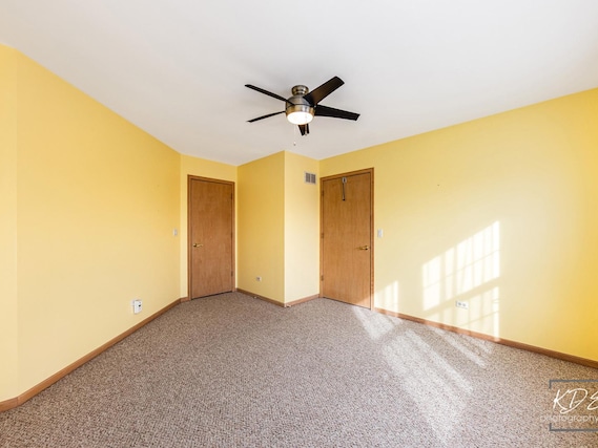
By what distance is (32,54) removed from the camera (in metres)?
1.79

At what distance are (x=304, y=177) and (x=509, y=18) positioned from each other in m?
2.99

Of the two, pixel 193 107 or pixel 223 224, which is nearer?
pixel 193 107

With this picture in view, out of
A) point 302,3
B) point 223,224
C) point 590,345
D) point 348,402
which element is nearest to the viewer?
point 302,3

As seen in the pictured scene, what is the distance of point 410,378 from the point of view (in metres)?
2.05

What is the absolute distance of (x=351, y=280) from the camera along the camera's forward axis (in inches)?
156

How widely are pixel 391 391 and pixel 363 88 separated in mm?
2526

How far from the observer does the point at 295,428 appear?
155 cm

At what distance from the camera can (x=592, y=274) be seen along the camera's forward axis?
83.7 inches

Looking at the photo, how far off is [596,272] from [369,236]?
2.25m

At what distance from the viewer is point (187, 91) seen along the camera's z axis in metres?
2.22

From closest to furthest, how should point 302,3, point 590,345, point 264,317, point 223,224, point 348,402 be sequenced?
point 302,3
point 348,402
point 590,345
point 264,317
point 223,224

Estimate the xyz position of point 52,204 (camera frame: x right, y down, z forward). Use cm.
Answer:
(-199, -16, 200)

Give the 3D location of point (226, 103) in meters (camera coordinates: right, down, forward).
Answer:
(-0.71, -1.19, 2.41)

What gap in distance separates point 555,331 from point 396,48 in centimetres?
293

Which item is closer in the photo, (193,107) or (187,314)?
(193,107)

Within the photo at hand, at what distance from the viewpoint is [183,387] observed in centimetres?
194

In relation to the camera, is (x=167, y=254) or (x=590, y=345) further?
(x=167, y=254)

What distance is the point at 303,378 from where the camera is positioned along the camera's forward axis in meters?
2.06

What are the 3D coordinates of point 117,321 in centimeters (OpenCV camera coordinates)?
(-198, 107, 270)

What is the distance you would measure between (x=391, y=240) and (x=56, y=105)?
150 inches

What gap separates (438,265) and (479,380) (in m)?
1.30

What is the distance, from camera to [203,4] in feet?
4.48
